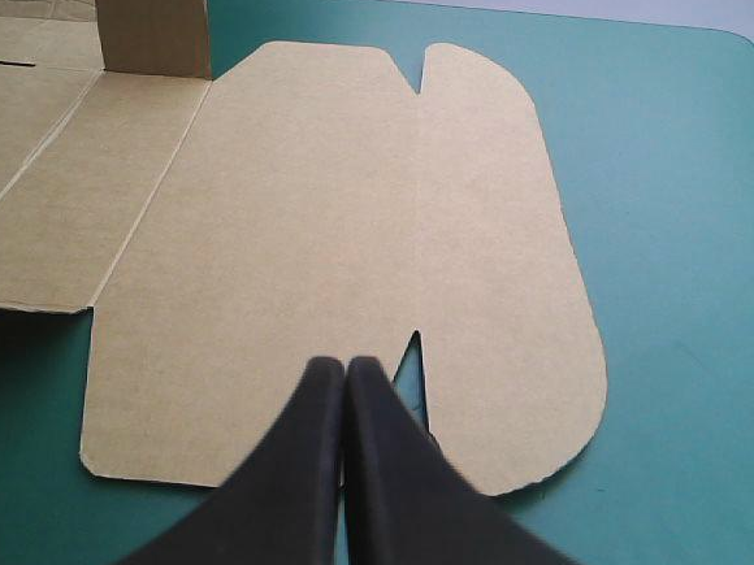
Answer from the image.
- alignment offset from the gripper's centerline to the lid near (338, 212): left by 0.1 cm and down by 6.4 cm
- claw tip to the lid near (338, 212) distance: 30.6 cm
